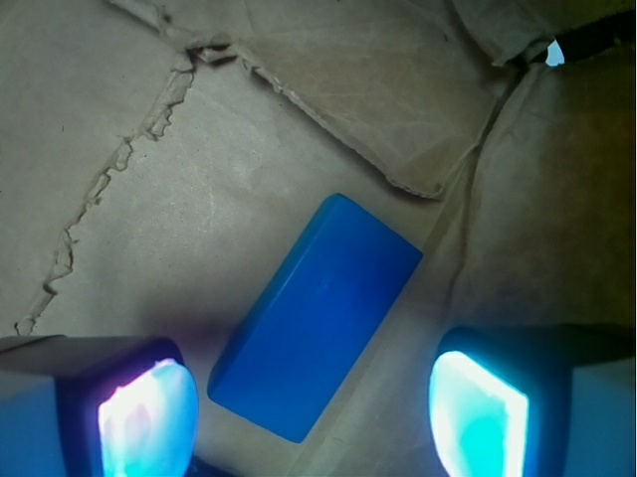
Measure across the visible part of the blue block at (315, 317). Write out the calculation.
Physical size ~ 6.3 cm
Endpoints: (248, 419), (379, 220)
Size in the image = sqrt((379 - 248)**2 + (419 - 220)**2) = 238 px
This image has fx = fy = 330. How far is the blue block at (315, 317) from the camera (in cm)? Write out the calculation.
Distance from the camera = focal length * physical size / size in the image = 330 * 6.3 / 238 = 8.7 cm
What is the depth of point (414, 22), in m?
0.101
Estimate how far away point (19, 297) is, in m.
0.089
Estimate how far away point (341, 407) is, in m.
0.105
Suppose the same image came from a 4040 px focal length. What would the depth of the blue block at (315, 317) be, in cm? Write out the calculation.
Distance from the camera = focal length * physical size / size in the image = 4040 * 6.3 / 238 = 106.9 cm
